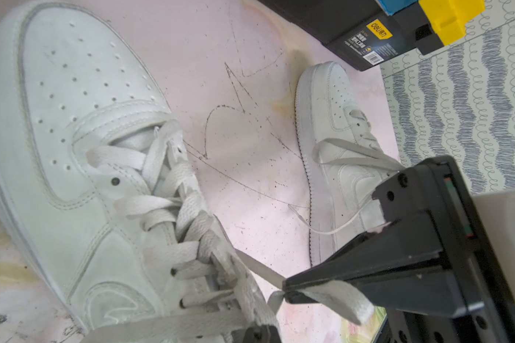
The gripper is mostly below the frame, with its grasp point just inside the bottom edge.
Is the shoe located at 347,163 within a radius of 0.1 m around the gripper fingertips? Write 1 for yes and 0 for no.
0

